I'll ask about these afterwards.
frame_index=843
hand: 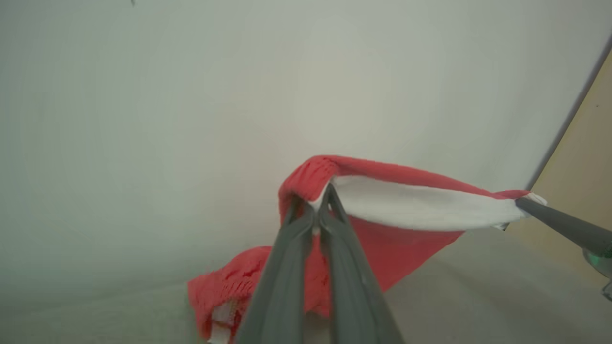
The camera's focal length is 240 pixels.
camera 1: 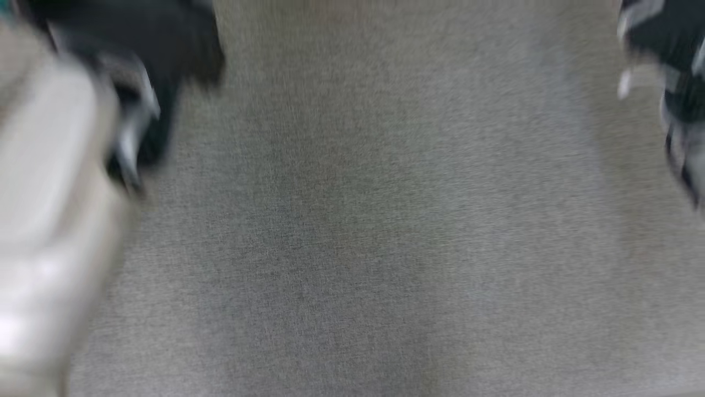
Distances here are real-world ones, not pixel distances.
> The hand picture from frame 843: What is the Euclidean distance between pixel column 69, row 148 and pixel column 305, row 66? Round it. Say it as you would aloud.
Thirty-one centimetres
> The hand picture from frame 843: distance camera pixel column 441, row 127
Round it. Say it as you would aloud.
Fifty-five centimetres
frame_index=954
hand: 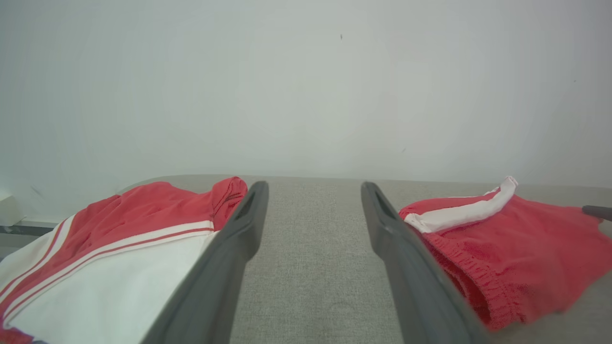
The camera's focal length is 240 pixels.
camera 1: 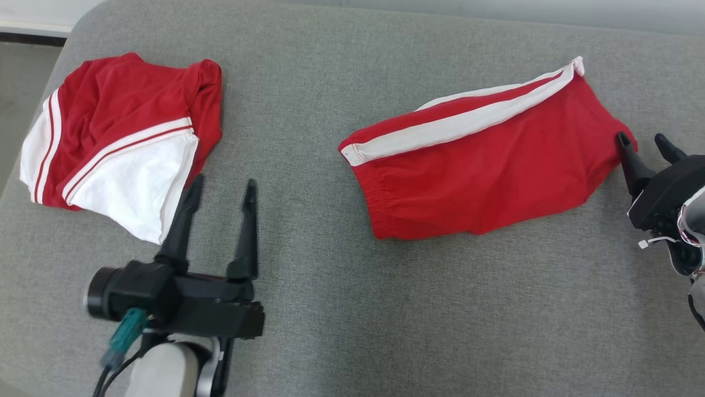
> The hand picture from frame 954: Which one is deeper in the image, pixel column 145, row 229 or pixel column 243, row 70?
Pixel column 243, row 70
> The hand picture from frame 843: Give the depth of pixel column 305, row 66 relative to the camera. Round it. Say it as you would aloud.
Thirty-four centimetres
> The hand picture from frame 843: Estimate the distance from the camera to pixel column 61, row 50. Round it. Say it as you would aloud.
Twenty-two centimetres
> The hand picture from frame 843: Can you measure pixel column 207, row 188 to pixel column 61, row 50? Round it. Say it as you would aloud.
Twenty-two centimetres
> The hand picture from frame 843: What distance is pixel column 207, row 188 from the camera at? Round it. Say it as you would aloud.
Thirty-five centimetres
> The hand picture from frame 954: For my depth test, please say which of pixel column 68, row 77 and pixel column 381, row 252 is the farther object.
Pixel column 68, row 77
